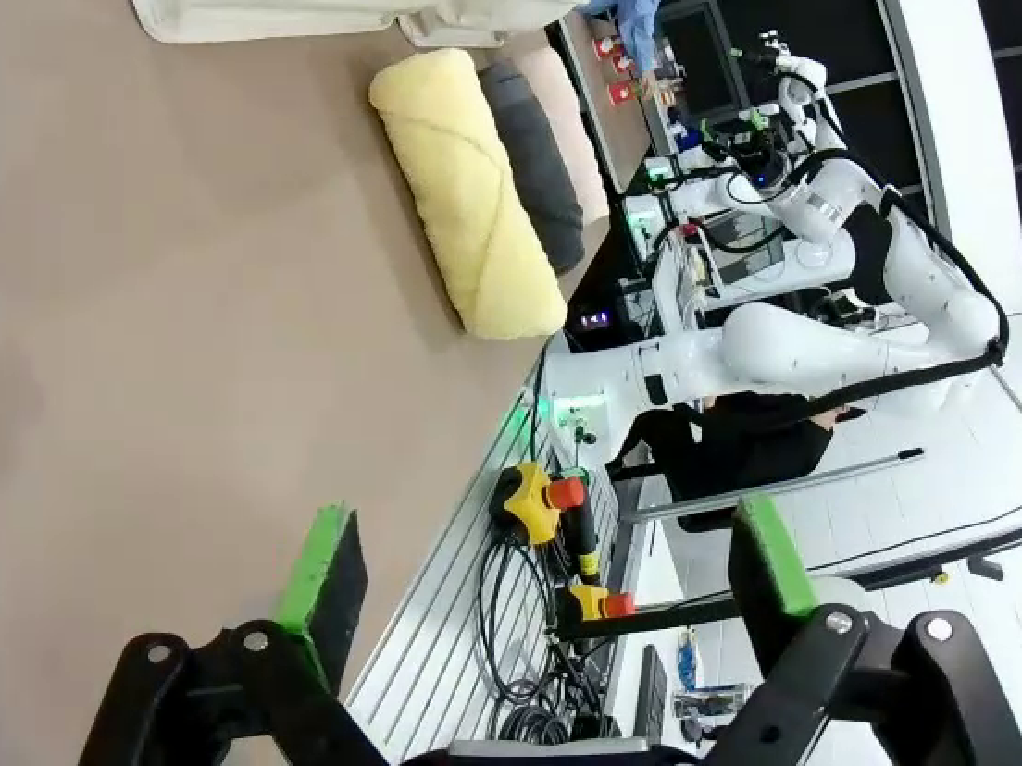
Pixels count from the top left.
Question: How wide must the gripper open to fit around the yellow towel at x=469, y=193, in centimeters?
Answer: Something like 7.2cm.

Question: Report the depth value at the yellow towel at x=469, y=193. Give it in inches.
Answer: Estimated at 18.0in.

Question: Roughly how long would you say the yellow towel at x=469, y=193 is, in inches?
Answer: It measures roughly 8.5in.

